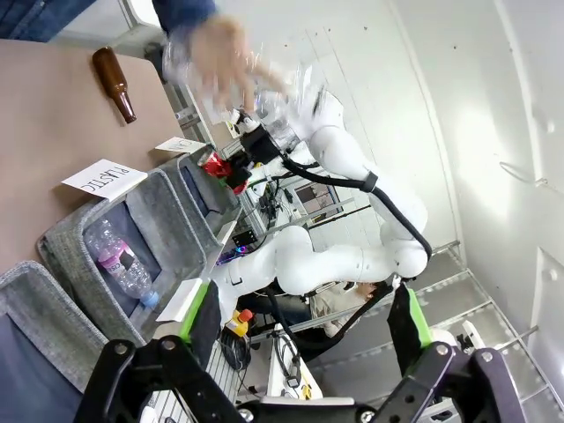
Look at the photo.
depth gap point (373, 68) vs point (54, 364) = 2.2 metres
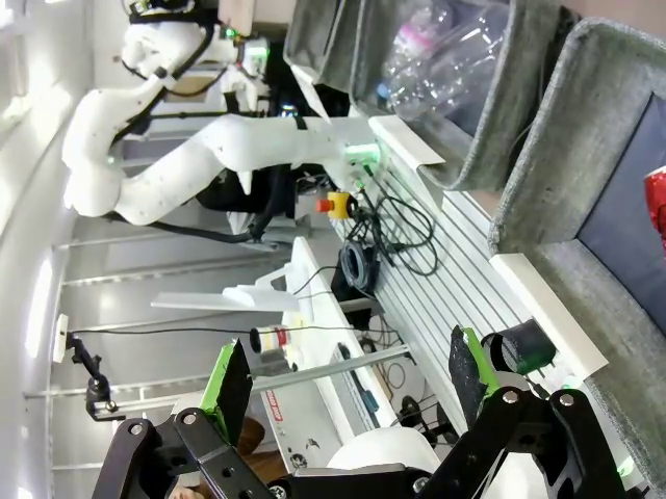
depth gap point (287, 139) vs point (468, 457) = 0.7 metres
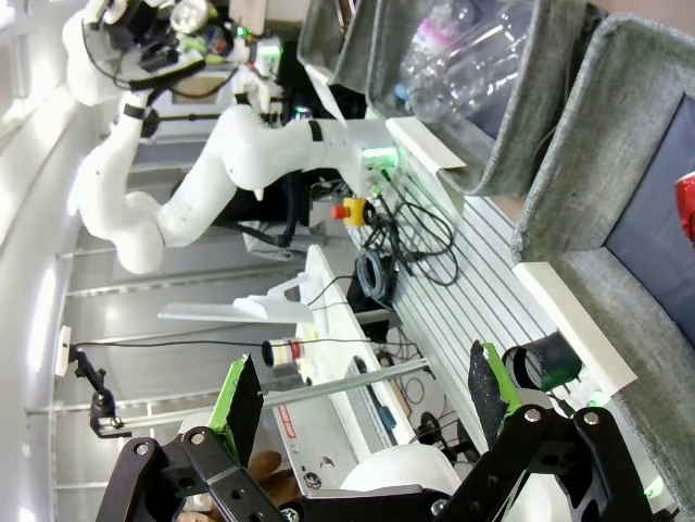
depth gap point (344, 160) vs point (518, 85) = 0.5 metres
